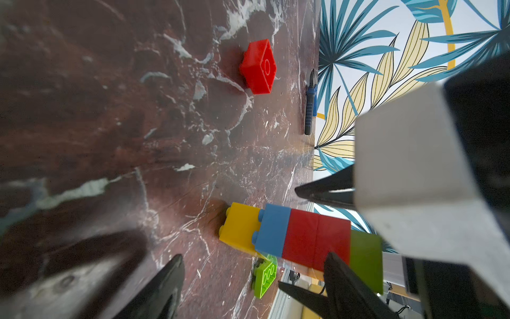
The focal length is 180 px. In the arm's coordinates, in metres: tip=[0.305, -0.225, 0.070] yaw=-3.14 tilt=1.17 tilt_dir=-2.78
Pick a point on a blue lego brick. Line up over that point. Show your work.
Blue lego brick: pixel (268, 239)
Where the gripper would land: (179, 236)
Gap right in the image ≈ 0.026 m
Gap up in the image ≈ -0.005 m
Image right, in the arm's axes = (cos(yaw), sin(yaw)) = (cos(-3.14), sin(-3.14)) = (-1.000, -0.002)
Image up, in the arm's axes = (-sin(yaw), cos(yaw)) = (0.002, -1.000)
Move = gap right × image right + gap up × image up = 0.026 × (-1.000, -0.002) + (-0.005) × (0.002, -1.000) = (-0.026, 0.005) m
New position = tip + move = (0.305, -0.225) + (-0.026, 0.005) = (0.279, -0.220) m
Distance to move = √((-0.026)² + 0.005²) = 0.026 m
Already lined up (within 0.02 m)? 0.026 ≥ 0.02, so no
